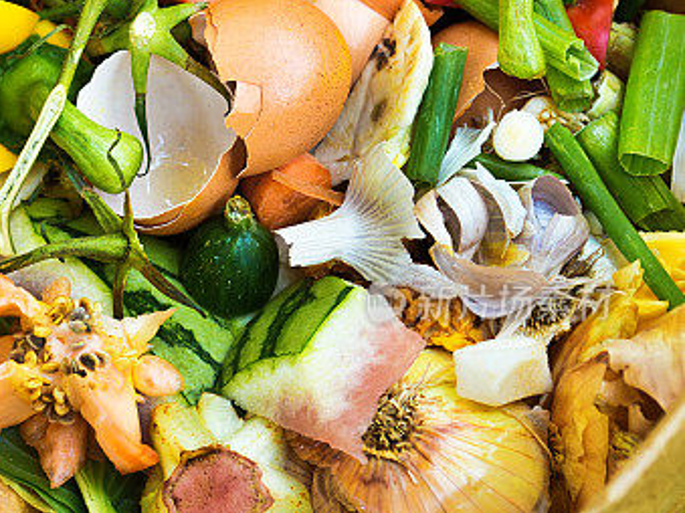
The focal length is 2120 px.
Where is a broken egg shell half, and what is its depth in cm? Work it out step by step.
Pixel: (174, 142)
Edge pixels: (122, 51), (207, 215)
Size in pixels = sqrt((207 - 122)**2 + (215 - 51)**2) = 185 px
Physical size ~ 4.7 cm
Distance = focal length * physical size / size in pixels = 2120 * 4.7 / 185 = 53.9 cm
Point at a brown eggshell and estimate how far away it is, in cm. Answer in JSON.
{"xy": [277, 73], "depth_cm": 52.0}
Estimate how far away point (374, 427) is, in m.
0.517
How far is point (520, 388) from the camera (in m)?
0.520
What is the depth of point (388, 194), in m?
0.525
